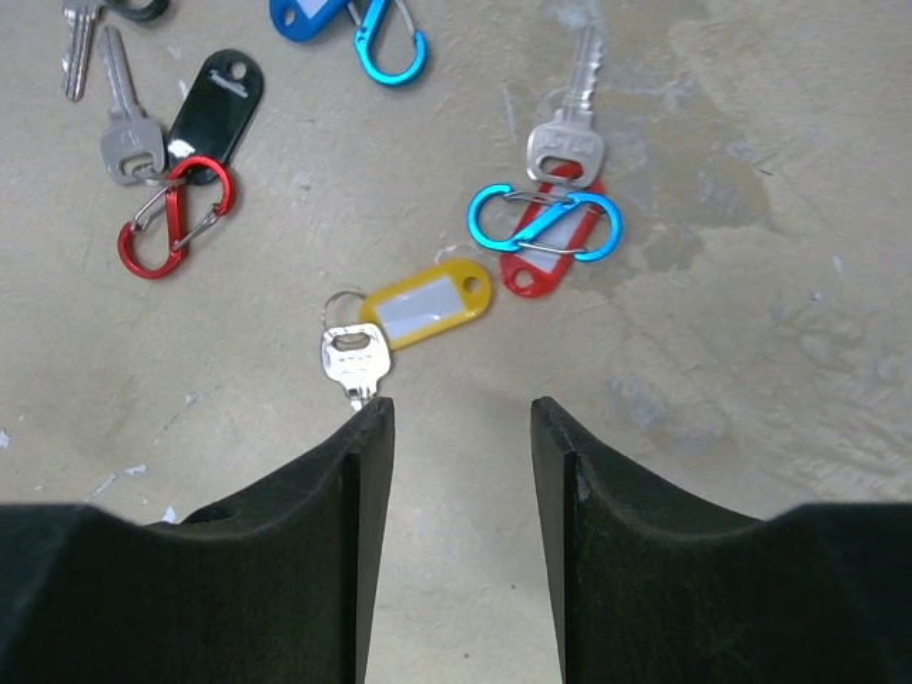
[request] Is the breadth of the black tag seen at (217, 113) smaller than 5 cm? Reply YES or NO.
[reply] YES
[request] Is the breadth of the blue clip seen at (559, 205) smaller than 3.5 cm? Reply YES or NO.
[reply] YES
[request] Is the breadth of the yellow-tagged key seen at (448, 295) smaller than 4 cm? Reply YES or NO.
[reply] YES
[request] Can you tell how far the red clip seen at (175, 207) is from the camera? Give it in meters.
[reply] 0.194
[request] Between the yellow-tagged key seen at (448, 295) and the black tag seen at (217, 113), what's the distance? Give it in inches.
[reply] 4.0
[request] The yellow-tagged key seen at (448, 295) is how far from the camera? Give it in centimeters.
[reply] 19.5
